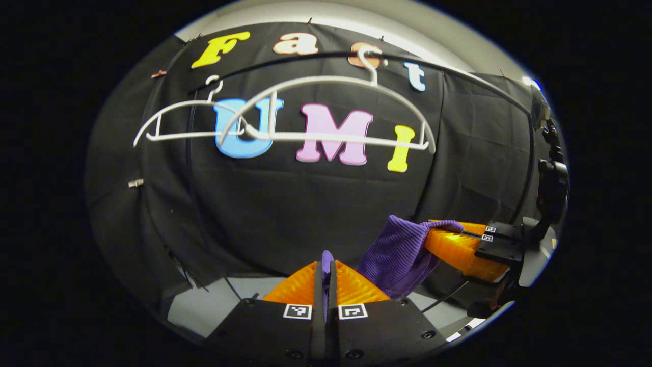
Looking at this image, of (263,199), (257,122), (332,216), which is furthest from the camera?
(332,216)

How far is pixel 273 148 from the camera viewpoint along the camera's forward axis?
0.679m

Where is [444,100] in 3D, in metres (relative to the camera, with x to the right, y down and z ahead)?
(0.891, -0.734, 0.801)

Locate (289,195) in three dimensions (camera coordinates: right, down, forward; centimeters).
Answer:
(-17.4, 4.8, 76.9)

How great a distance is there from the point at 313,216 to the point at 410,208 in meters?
0.683

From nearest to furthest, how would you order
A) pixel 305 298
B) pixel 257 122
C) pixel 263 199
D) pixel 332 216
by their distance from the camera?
1. pixel 305 298
2. pixel 257 122
3. pixel 263 199
4. pixel 332 216

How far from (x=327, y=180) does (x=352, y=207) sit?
0.229m

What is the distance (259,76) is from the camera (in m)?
0.549

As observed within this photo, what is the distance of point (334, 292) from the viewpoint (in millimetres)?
83

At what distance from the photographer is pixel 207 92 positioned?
490 mm

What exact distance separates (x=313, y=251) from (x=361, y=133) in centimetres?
80.5

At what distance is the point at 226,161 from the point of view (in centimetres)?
64.2

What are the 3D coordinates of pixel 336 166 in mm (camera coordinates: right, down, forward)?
(53, -108, 757)

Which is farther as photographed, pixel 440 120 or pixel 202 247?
pixel 440 120

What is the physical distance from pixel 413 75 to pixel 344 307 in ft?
4.090

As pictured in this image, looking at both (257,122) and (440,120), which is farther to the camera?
(440,120)

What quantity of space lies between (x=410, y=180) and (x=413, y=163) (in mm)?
118

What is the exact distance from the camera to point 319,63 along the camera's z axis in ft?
1.950

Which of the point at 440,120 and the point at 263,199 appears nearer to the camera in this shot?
the point at 263,199

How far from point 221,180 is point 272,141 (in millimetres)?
327

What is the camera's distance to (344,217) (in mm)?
877

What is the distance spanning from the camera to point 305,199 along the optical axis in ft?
2.594

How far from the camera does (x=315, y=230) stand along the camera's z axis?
0.866 m
